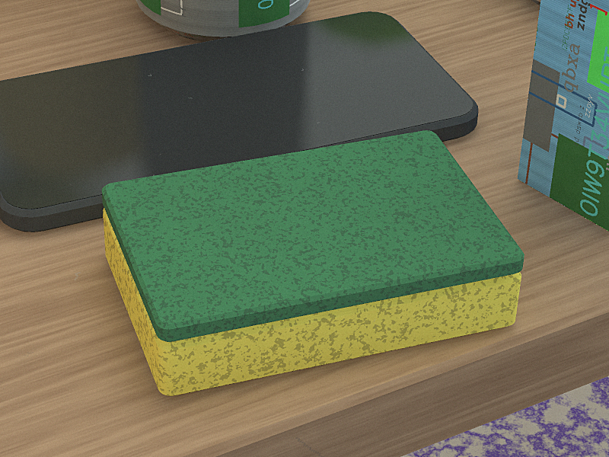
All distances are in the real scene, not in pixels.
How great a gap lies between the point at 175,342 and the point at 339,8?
0.709 feet

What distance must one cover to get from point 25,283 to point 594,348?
163mm

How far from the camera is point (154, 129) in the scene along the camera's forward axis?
501 millimetres

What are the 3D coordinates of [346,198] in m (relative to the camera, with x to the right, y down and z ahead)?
(0.012, -0.008, 0.444)

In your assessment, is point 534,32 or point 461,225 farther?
point 534,32

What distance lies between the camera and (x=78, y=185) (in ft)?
1.558

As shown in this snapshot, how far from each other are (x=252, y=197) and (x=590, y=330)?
10.3 cm

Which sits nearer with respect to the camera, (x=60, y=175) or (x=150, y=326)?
(x=150, y=326)

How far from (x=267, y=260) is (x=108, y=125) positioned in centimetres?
10.5

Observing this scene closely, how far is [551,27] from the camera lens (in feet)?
1.512

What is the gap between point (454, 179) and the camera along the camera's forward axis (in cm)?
45.3

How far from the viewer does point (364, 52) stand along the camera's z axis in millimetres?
542

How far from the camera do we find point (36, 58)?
1.802 feet

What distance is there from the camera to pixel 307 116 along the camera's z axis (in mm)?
509

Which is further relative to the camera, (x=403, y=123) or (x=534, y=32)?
(x=534, y=32)

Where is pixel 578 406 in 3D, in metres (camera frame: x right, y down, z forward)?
(0.247, 0.160, 1.432)

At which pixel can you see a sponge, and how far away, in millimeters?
(306,260), 421 millimeters

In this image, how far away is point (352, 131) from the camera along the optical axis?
50.3 centimetres
